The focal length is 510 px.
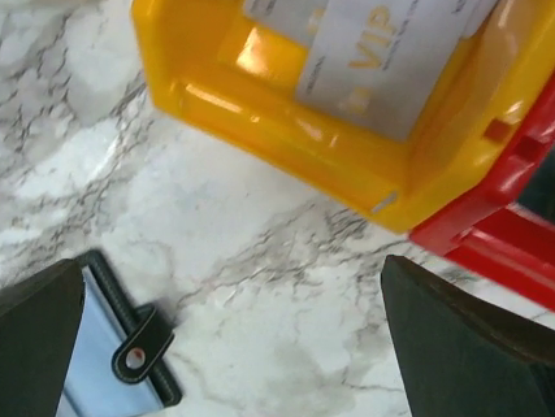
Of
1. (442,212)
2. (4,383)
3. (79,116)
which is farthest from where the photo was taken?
(79,116)

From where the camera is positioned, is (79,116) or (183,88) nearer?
(183,88)

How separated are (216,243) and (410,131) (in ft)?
0.365

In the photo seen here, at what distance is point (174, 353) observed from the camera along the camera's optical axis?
29.2 centimetres

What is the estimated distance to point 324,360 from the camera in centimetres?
27.7

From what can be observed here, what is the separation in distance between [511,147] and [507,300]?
12.3 centimetres

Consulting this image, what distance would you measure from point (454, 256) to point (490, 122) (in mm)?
72

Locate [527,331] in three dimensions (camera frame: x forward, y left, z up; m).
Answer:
(0.090, -0.043, -0.021)

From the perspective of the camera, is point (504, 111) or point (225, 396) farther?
point (225, 396)

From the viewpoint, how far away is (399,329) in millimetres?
133

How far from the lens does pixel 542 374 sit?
6.9cm

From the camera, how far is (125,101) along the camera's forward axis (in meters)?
0.250

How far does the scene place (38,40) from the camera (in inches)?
9.76

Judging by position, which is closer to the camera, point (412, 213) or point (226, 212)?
point (412, 213)

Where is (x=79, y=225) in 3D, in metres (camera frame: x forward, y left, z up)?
(0.277, 0.109, -0.009)

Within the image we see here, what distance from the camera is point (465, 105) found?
17.8 centimetres

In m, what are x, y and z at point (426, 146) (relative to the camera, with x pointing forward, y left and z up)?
(0.205, -0.059, 0.025)

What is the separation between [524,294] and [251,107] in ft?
0.431

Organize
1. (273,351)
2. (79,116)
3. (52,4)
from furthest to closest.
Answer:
1. (273,351)
2. (79,116)
3. (52,4)

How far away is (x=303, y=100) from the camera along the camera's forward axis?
23.1 centimetres

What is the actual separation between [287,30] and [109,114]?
0.327ft

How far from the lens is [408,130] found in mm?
225

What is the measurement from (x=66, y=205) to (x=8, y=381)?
0.618ft
